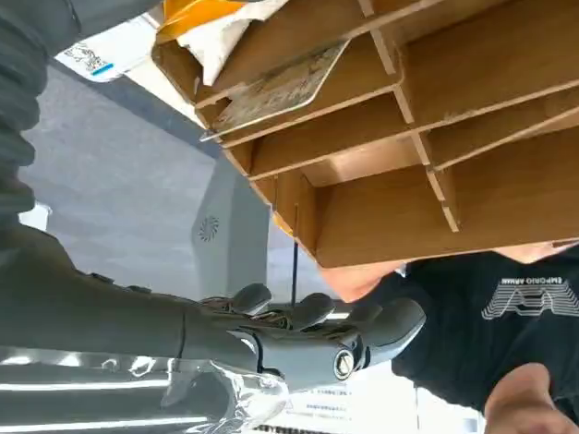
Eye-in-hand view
Q: I want the depth gap: how far behind the spot at [288, 15] is the spot at [217, 268]? No need to be exact.
A: It's 114 centimetres deeper.
Q: I want the depth gap: how far behind the spot at [350, 283] is the spot at [478, 316]? No need to be exact.
A: It's 11 centimetres deeper.
Q: I want the depth gap: how far behind the spot at [377, 191] is the spot at [238, 192]? No need to be exact.
A: It's 112 centimetres deeper.
Q: Depth estimate for the spot at [462, 128], please. No need to be exact.
A: Estimated at 20 centimetres.
Q: distance the spot at [377, 191] and the spot at [288, 15]
No need to be exact.
A: Straight line: 13 centimetres.
